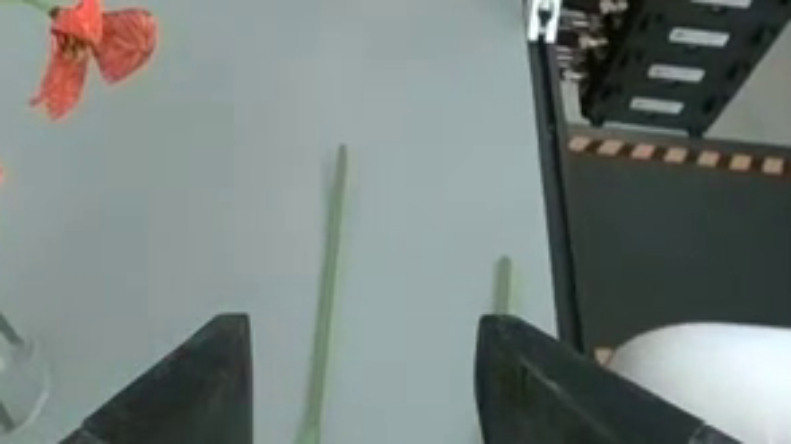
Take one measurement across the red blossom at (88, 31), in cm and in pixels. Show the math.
Actual size ~ 2.1 cm
Endpoints: (56, 13), (143, 62)
Size in the image = sqrt((143 - 56)**2 + (62 - 13)**2) = 100 px
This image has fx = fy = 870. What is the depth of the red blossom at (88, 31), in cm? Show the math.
Distance from the camera = focal length * actual size / size in the image = 870 * 2.1 / 100 = 18.3 cm
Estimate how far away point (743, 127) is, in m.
1.782
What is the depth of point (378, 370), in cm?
45.1
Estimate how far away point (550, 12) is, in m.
0.601
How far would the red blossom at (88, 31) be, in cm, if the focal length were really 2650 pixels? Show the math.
Distance from the camera = focal length * actual size / size in the image = 2650 * 2.1 / 100 = 55.6 cm
